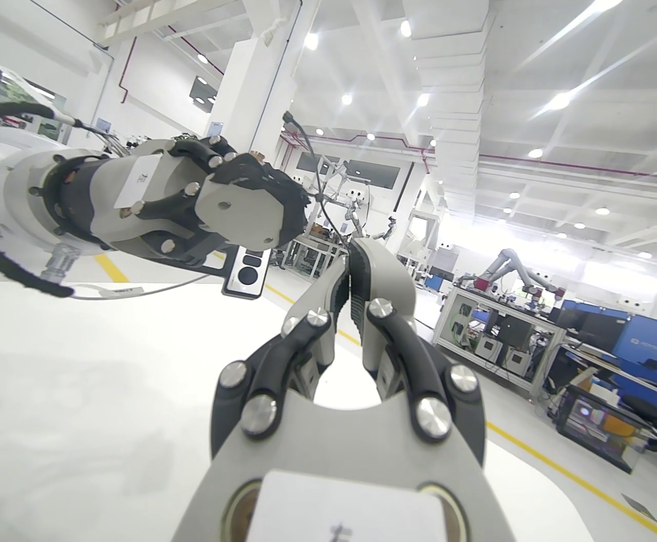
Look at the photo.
For this photo, is the spot at pixel (546, 218) or the spot at pixel (504, 322) closer to the camera? -> The spot at pixel (504, 322).
How distant is the spot at pixel (562, 253) from the spot at pixel (576, 230)? -> Approximately 0.76 m.
Is the spot at pixel (547, 473) more distant from the camera than 1 m? -> Yes.
Between the spot at pixel (507, 444) and the spot at pixel (562, 253), which is nearer the lens? -> The spot at pixel (507, 444).
What's the extra depth of the spot at pixel (317, 135) beyond the spot at pixel (576, 230)? -> Approximately 2.09 m.
From the spot at pixel (507, 444), how far is the spot at pixel (317, 135)? -> Approximately 9.05 m.
